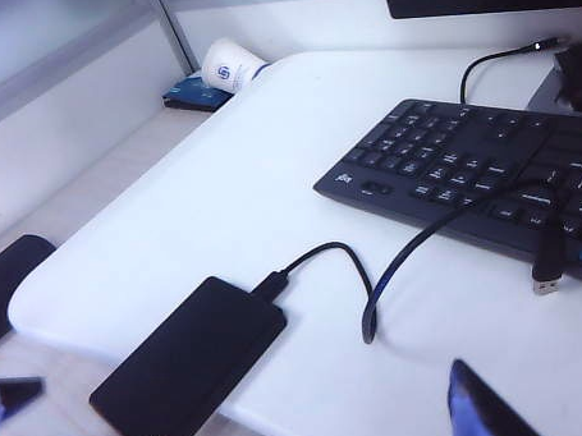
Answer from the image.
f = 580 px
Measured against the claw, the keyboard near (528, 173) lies right.
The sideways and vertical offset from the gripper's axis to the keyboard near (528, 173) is 17.3 centimeters right and 14.2 centimeters down.
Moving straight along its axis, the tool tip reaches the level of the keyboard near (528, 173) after 27.1 centimeters.
